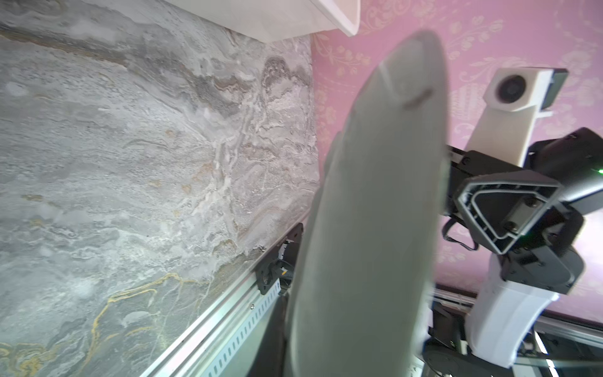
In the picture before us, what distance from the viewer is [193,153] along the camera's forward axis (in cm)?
30.7

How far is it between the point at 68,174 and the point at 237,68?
0.27 metres

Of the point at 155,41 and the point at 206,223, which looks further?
the point at 206,223

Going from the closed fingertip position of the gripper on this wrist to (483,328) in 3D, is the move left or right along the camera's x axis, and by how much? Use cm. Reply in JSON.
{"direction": "right", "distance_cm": 28.4}

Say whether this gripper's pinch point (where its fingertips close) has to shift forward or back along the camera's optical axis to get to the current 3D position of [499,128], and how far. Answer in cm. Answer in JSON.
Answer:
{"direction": "forward", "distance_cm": 10.9}

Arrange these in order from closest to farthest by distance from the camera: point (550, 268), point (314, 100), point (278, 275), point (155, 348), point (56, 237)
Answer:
point (56, 237), point (550, 268), point (155, 348), point (278, 275), point (314, 100)

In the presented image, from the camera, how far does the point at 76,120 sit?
0.20 m

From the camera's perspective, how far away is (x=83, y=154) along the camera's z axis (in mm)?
205

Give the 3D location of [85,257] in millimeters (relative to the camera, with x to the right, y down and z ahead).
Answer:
(-214, 68, 211)

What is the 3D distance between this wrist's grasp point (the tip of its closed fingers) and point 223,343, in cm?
37.8

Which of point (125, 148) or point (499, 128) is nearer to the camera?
point (499, 128)

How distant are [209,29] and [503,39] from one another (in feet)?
2.01

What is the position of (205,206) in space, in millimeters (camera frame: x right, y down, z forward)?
(-146, 32, 329)

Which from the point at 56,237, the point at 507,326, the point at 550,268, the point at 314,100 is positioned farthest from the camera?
the point at 314,100

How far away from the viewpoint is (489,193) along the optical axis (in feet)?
0.52

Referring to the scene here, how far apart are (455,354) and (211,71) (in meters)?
0.59

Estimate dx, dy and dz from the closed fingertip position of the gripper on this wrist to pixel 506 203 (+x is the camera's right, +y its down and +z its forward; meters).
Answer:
(0.160, -0.038, 0.068)

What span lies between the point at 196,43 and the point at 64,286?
0.30m

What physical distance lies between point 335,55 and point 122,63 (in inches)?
21.85

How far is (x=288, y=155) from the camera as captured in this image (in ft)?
1.73

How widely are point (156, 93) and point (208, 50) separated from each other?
0.11 m

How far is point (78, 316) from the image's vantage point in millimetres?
210

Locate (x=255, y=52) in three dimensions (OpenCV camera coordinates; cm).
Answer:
(-8.4, -23.6, 40.3)

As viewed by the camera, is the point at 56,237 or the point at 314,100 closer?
the point at 56,237

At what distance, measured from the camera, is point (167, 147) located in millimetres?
273

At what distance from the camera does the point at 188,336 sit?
319mm

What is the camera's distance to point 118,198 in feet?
0.76
